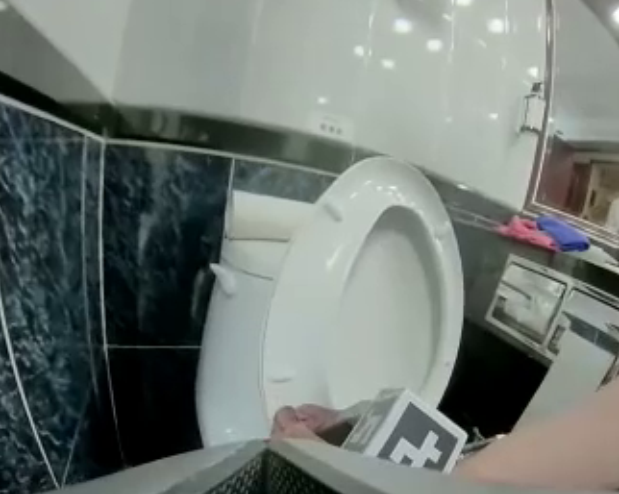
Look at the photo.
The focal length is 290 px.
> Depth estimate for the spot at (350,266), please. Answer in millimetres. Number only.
351
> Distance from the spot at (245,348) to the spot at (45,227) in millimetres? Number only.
304
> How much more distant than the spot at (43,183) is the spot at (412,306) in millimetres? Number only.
252
